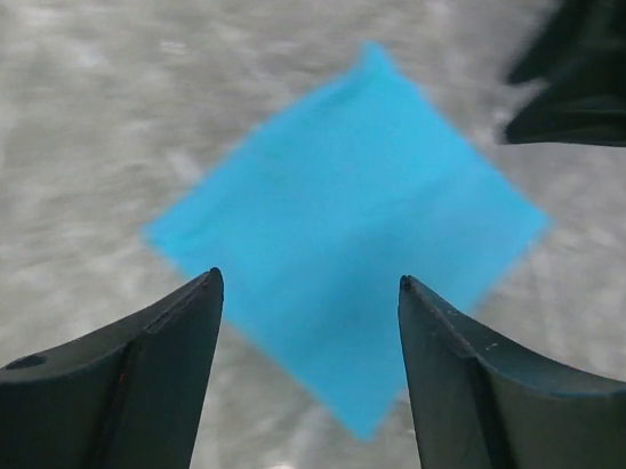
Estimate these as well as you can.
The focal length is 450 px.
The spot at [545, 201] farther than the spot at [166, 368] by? Approx. 0.292 metres
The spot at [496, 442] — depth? Approx. 0.063 metres
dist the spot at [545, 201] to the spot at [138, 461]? Approx. 0.397 metres
